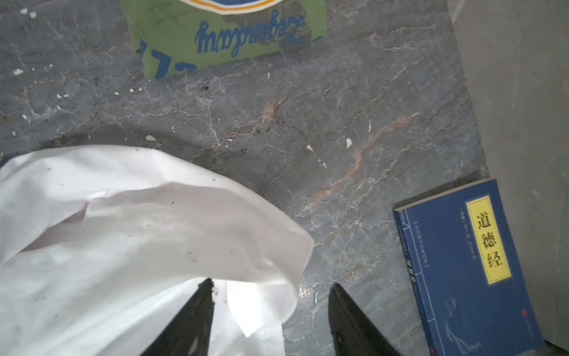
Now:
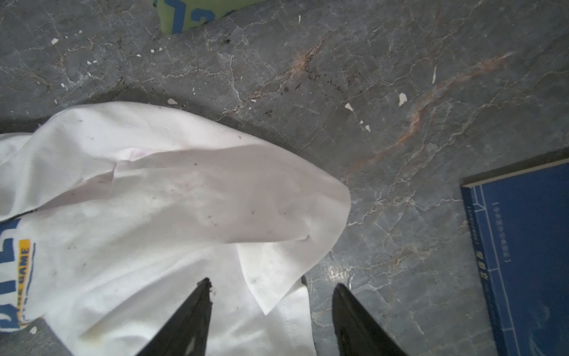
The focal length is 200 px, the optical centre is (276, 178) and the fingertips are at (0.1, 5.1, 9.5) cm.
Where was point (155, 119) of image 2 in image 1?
[132, 162]
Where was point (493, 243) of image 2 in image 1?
[417, 253]
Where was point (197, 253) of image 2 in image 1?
[178, 288]
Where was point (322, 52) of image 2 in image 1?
[287, 103]
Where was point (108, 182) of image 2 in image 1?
[78, 221]
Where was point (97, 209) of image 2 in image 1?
[69, 254]
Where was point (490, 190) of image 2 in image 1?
[411, 212]
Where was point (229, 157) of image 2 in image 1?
[205, 197]
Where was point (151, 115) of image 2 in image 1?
[128, 158]
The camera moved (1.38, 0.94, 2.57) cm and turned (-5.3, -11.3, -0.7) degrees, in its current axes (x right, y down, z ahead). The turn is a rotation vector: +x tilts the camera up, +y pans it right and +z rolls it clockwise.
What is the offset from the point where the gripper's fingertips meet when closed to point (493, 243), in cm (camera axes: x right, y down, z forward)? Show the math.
Match in image 1: (417, 253)
Lens distortion: small
Corrected for the turn = (417, 253) rotated by (5.3, 11.3, 0.7) degrees = (479, 246)
Disparity in x = 479 − 493 = -14 px
Pixels from centre = 479 − 276 = 203 px
Depth = (focal length × move right − pixels from centre × move ahead) ÷ disparity = (200 × 1.38 − 203 × 2.57) ÷ (-14) = (276 − 521.71) ÷ (-14) = -245.71 ÷ (-14) = 17.6 cm
Right of the camera ≈ 19.2 cm
Down from the camera ≈ 5.3 cm
Offset = (right, down, depth) − fingertips = (19.2, 5.3, 17.6) − (0.1, 5.1, 9.5) = (19.1, 0.2, 8.1) cm
Would the fingertips close on that exact spot? no
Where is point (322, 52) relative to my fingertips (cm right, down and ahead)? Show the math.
Match in image 1: (287, 103)
Lens distortion: small, but non-square pixels can throw off triangulation
Estimated depth ≈ 17.9 cm
Right of the camera ≈ 4.1 cm
Down from the camera ≈ -10.5 cm
Offset = (right, down, depth) − fingertips = (4.1, -10.5, 17.9) − (0.1, 5.1, 9.5) = (4.0, -15.6, 8.4) cm
Would the fingertips close on that exact spot? no
